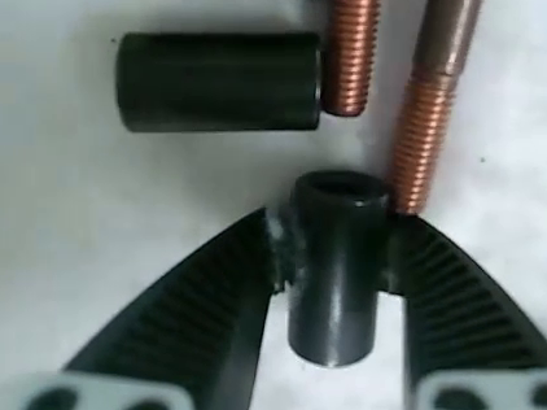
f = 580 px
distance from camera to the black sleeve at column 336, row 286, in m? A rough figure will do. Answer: 0.10 m
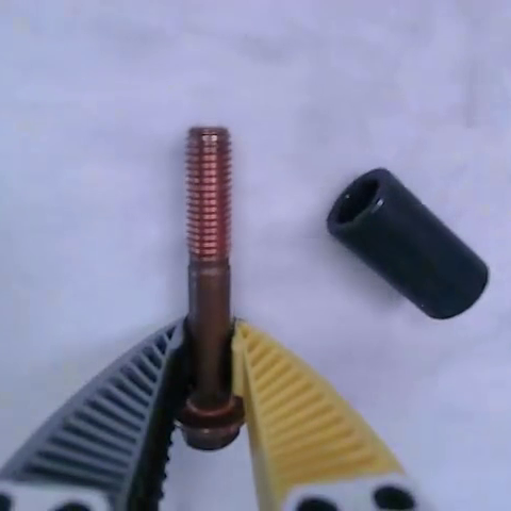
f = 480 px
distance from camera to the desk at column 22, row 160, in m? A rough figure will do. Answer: 0.11 m
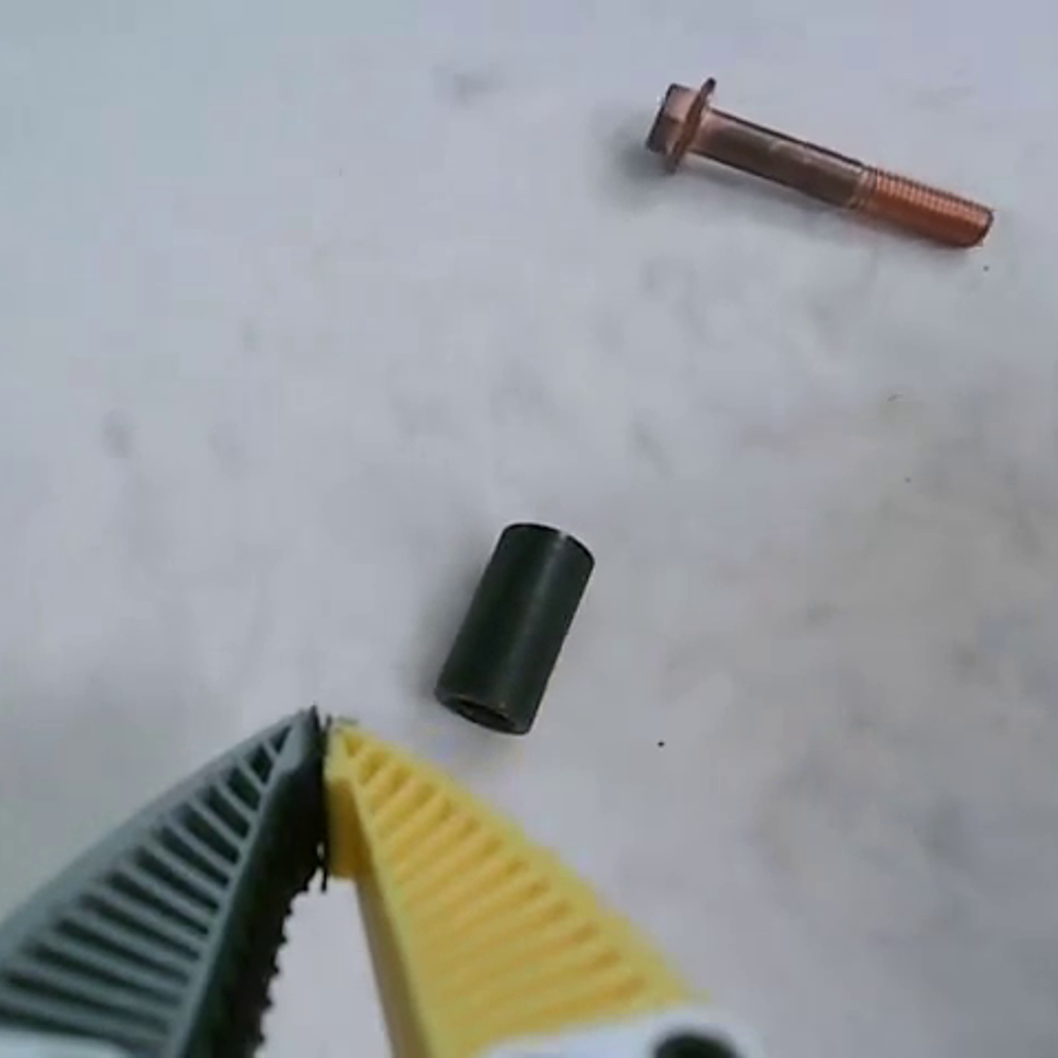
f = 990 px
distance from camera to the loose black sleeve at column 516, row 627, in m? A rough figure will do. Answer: 0.16 m
